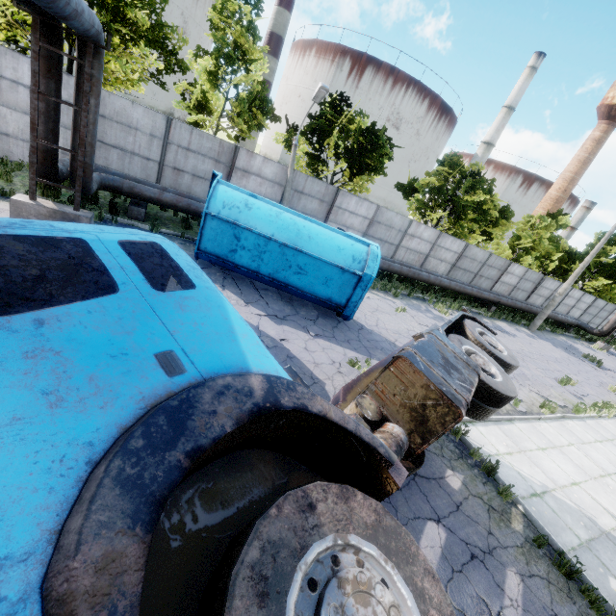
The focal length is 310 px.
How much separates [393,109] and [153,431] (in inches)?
3663

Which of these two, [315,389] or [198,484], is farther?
[315,389]

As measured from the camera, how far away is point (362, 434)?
2.00m

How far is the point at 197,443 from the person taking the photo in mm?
1409

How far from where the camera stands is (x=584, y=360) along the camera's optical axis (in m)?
21.1

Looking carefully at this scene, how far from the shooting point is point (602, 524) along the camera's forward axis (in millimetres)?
6922

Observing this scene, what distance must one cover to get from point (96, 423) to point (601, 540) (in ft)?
32.0

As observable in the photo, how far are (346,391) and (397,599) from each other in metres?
2.13

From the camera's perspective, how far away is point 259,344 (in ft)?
7.50

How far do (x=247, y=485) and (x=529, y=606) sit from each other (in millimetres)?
5692

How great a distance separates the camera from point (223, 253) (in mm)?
9773

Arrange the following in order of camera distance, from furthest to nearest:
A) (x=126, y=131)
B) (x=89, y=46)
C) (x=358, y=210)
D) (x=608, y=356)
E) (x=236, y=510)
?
(x=608, y=356) > (x=358, y=210) > (x=126, y=131) > (x=89, y=46) > (x=236, y=510)

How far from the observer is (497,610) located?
14.4ft

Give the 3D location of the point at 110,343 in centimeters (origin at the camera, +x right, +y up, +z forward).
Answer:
(-105, -19, 163)

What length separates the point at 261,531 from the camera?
1398mm

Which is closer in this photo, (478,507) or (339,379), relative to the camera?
(478,507)

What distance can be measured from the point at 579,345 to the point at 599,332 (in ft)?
14.4

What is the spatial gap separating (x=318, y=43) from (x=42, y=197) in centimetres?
9231

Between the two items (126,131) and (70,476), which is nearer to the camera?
(70,476)

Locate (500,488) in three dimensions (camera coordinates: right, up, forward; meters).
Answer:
(3.99, -3.74, 6.38)

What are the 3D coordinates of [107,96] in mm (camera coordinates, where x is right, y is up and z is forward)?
(-7676, 8081, 11781)

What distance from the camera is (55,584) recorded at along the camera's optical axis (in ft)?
3.00

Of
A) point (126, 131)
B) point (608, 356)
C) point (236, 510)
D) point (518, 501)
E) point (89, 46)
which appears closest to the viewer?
point (236, 510)
